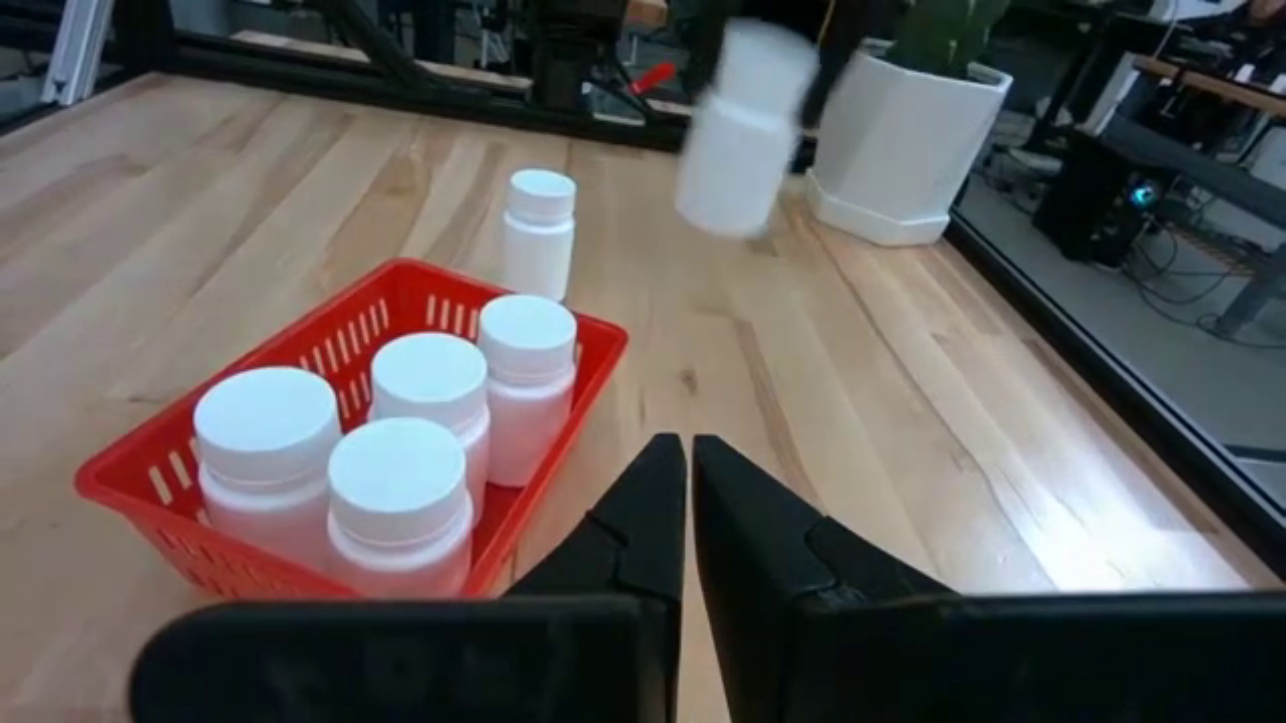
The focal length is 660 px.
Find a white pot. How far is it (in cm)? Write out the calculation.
Location: (909, 119)
Edges: (858, 235), (927, 74)
Span in pixels = √((927 - 858)² + (235 - 74)²) = 175 px
Actual span ≈ 13.4 cm
Depth = focal length · actual span / span in pixels = 660 · 13.4 / 175 = 50.5 cm
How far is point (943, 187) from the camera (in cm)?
54.4
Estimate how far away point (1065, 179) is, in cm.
310.5
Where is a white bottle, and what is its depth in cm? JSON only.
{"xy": [525, 324], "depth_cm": 24.0}
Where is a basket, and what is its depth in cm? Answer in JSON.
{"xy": [412, 298], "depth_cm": 29.2}
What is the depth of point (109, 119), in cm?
48.5
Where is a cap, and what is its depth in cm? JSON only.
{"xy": [266, 418], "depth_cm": 18.2}
